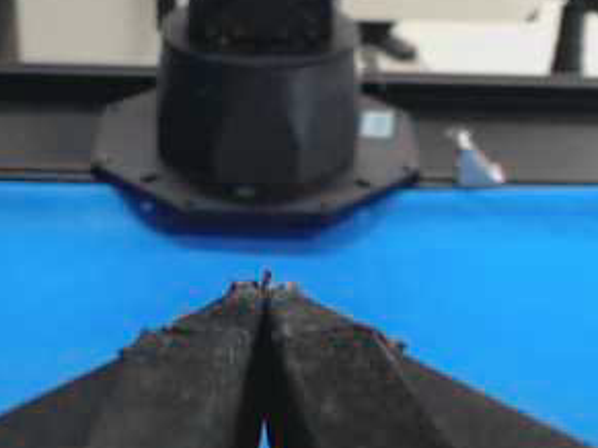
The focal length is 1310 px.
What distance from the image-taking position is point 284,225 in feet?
2.590

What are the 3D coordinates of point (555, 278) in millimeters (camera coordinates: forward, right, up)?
(752, 146, -31)

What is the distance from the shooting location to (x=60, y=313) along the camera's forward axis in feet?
2.300

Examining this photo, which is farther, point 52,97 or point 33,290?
point 52,97

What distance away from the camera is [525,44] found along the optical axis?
8.785ft

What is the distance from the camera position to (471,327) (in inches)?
27.73

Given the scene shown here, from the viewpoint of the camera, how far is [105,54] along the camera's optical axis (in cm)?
166.5

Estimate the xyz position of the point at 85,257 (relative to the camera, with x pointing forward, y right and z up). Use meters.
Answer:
(0.754, -0.124, -0.020)

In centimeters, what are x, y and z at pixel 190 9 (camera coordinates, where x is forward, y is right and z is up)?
(80.2, -6.7, 13.1)

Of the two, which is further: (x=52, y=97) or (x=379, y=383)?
(x=52, y=97)

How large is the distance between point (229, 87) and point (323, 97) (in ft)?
0.193

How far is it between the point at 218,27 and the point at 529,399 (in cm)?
30.4

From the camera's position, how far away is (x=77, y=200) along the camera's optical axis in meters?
0.811

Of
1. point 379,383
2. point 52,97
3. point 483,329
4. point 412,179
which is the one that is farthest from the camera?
point 52,97

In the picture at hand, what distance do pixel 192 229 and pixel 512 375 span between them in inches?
8.77

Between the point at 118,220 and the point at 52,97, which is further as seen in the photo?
the point at 52,97

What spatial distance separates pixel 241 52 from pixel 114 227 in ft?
0.430

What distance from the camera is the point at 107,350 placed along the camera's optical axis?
0.672 meters

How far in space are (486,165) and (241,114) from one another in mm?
169

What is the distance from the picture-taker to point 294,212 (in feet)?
2.564

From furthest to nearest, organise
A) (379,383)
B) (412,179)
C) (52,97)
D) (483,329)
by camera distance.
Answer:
1. (52,97)
2. (412,179)
3. (483,329)
4. (379,383)

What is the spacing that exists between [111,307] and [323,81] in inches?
7.75

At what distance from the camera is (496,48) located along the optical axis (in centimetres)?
265.4
